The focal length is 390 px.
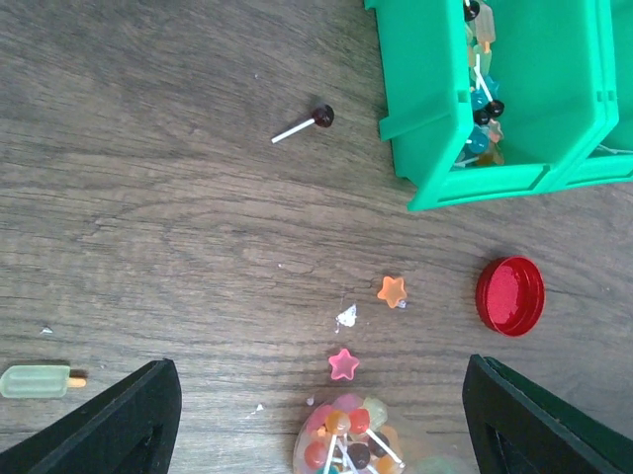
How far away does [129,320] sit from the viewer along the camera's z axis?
208 mm

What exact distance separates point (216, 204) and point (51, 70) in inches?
4.11

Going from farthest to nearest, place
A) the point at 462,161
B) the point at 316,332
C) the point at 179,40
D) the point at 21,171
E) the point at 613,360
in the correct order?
1. the point at 613,360
2. the point at 462,161
3. the point at 316,332
4. the point at 179,40
5. the point at 21,171

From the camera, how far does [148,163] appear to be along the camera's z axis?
0.694 feet

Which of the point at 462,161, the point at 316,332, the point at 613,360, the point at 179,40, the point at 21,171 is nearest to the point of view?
the point at 21,171

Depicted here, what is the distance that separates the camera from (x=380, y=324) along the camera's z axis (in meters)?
0.271

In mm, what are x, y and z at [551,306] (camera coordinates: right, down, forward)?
(205, 59, 341)

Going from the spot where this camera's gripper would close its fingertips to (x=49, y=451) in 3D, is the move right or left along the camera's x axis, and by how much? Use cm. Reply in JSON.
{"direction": "left", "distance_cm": 3.9}

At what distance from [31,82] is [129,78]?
0.045 metres

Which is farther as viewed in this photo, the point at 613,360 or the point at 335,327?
the point at 613,360

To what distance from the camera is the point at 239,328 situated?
0.232 meters

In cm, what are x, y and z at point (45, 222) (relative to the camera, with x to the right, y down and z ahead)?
(-13.8, -0.9, 19.3)

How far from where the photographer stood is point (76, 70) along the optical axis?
0.198 m

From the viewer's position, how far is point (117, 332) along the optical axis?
0.206 m

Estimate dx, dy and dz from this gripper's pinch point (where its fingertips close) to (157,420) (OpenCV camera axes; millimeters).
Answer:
(-36, 4, -13)

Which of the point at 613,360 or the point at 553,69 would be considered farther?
the point at 613,360

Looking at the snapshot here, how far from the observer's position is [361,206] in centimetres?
26.5

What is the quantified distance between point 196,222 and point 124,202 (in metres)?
0.039

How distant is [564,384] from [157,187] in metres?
0.376

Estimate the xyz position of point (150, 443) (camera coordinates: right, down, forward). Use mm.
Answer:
(-36, 43, 81)

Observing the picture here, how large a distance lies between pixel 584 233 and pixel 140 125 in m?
0.380

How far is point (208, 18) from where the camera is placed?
8.80 inches

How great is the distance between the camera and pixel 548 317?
34.0cm

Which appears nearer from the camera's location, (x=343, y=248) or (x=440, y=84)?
(x=440, y=84)

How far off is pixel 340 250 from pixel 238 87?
0.120 metres

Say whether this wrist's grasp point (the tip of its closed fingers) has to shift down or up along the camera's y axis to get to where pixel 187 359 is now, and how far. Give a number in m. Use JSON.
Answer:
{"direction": "down", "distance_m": 0.034}

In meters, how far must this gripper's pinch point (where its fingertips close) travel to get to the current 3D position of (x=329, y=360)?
0.164
